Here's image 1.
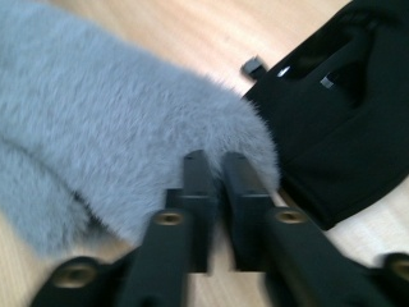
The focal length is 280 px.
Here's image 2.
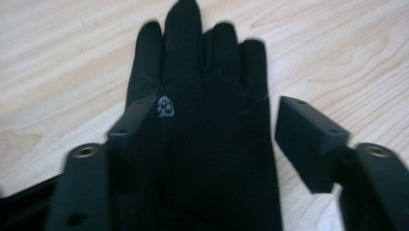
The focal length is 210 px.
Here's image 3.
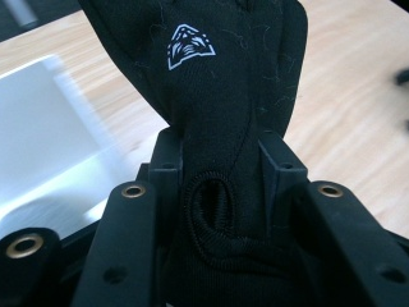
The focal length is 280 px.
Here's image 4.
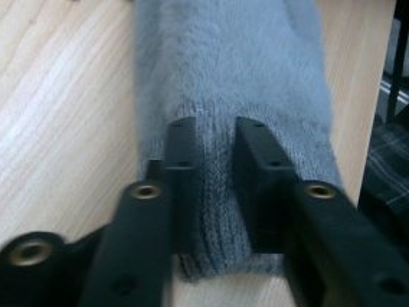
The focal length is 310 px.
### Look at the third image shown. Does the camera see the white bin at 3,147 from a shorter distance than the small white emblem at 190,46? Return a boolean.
false

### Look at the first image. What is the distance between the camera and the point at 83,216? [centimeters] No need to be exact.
About 14cm from the camera.

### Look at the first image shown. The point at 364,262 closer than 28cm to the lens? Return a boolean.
true

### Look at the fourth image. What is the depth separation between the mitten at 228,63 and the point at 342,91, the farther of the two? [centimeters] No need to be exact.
7cm, approximately.

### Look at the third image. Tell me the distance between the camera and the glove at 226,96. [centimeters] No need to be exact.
The glove at 226,96 sits about 10cm away.

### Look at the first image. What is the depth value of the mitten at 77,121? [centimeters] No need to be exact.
14cm, roughly.

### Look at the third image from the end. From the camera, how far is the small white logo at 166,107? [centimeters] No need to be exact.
Roughly 12cm from the viewpoint.

